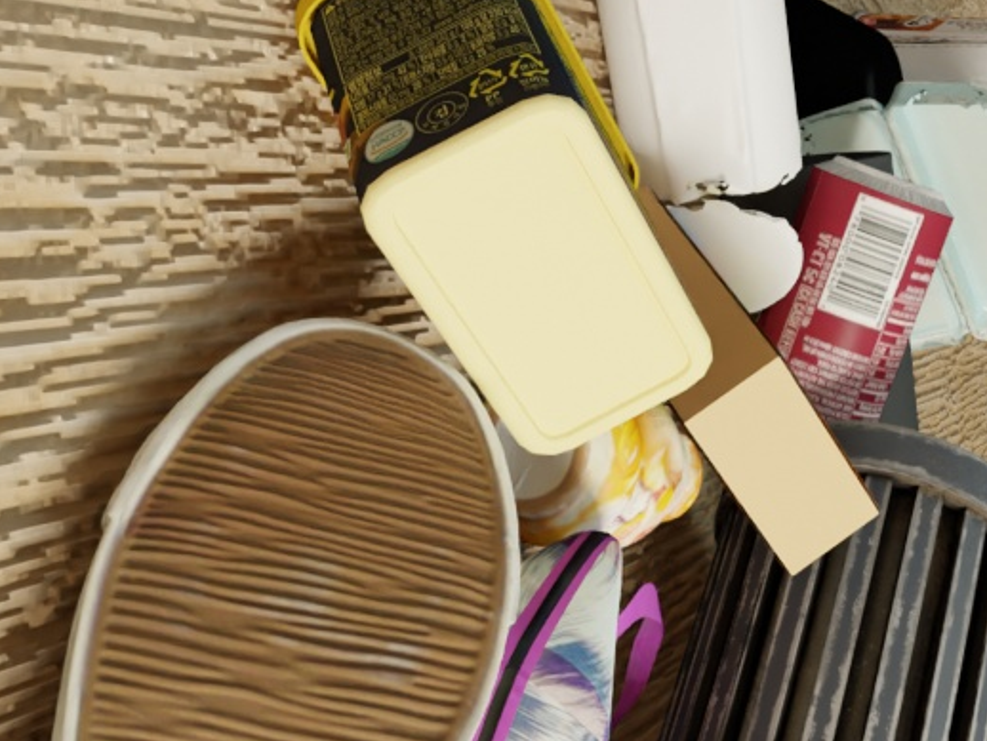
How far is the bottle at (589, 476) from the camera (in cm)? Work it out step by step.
Edges: (509, 472), (703, 472)
Actual span ≈ 6.9 cm
Apparent span = 703 - 509 = 194 px
Focal length ≈ 1750 px
Depth = focal length × actual span / apparent span = 1750 × 6.9 / 194 = 62.2 cm
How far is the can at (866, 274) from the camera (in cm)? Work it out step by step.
Edges: (898, 179), (819, 413)
Actual span ≈ 10.5 cm
Apparent span = √((898 - 819)² + (413 - 179)²) = 247 px
Depth = focal length × actual span / apparent span = 1750 × 10.5 / 247 = 74.4 cm
